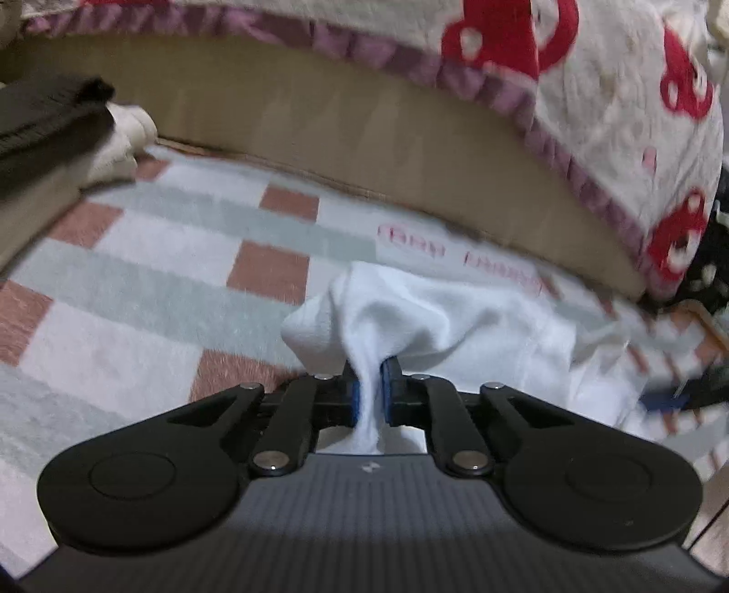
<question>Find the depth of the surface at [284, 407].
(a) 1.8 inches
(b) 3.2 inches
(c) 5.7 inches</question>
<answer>b</answer>
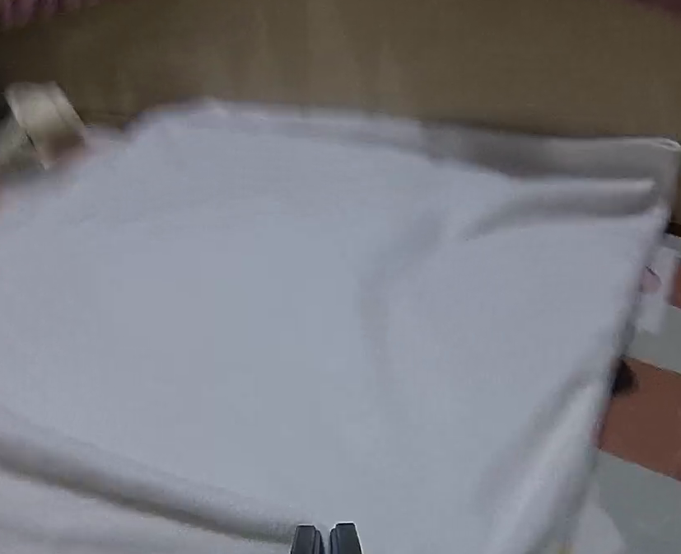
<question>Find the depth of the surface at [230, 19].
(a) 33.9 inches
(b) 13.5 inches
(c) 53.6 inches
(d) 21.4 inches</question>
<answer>d</answer>
